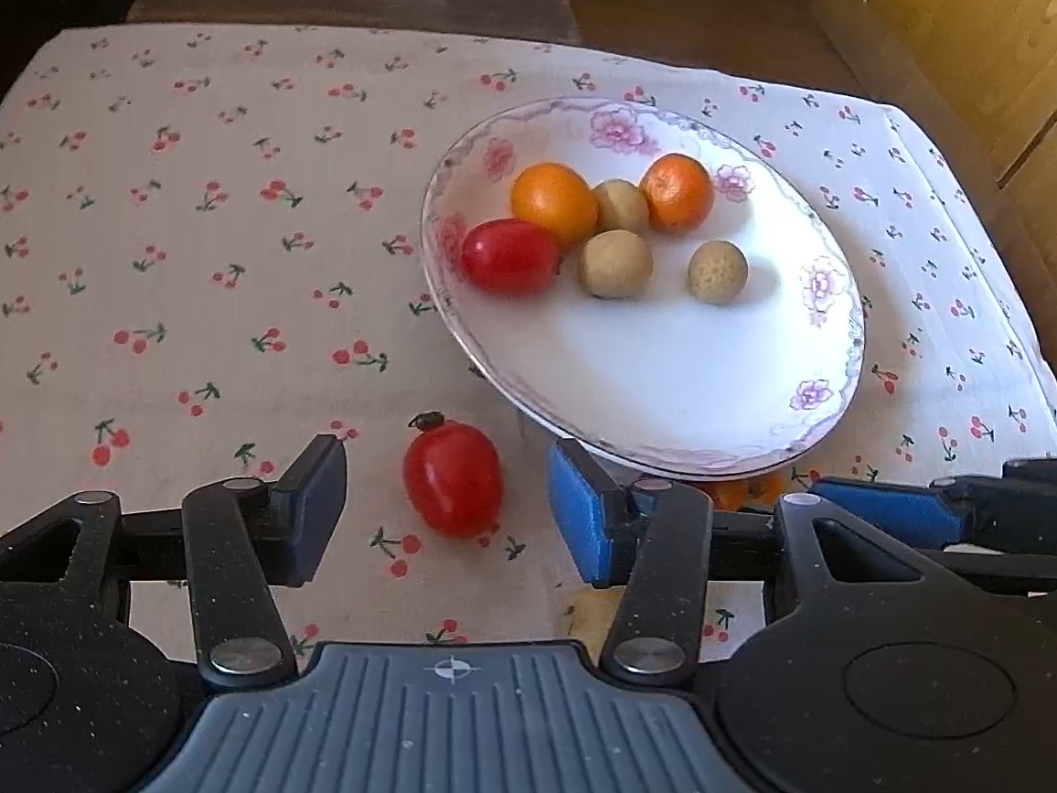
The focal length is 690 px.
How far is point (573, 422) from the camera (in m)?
0.220
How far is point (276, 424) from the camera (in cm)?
22.2
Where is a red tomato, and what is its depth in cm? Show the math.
Pixel: (452, 478)
Edges: (439, 534), (467, 424)
Span in pixels = √((467 − 439)² + (534 − 424)²) = 114 px
Real span ≈ 3.5 cm
Distance = focal length × real span / span in pixels = 690 × 3.5 / 114 = 21.2 cm
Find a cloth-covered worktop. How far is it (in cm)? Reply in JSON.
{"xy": [134, 273], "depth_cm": 24.7}
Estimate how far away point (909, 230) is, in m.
0.334
